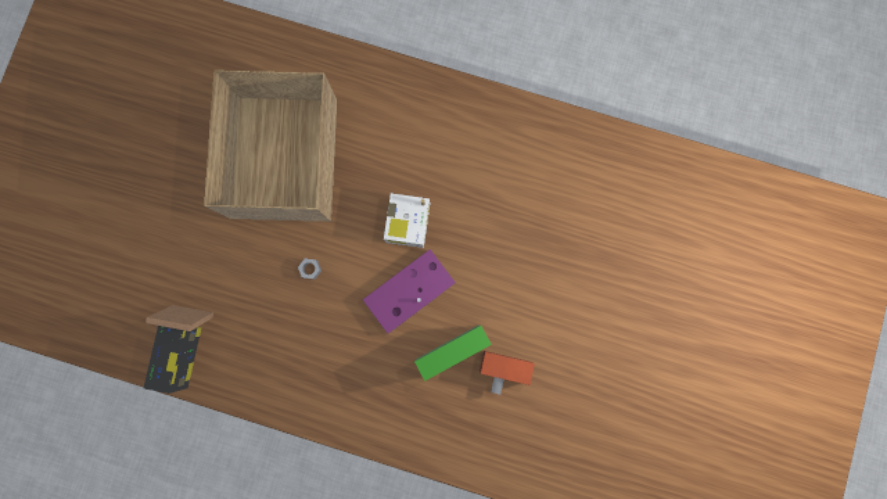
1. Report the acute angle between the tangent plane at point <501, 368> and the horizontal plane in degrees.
0
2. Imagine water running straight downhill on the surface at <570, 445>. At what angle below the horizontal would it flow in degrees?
0
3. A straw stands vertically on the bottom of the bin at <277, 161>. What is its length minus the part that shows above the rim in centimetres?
11.6
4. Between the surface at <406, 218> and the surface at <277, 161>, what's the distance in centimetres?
25.3
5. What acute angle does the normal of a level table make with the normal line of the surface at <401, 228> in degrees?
0
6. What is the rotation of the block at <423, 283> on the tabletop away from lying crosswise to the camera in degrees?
37
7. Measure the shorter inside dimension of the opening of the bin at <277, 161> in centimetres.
16.8
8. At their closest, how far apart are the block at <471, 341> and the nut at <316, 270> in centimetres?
21.8
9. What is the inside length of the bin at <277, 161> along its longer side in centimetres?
21.2
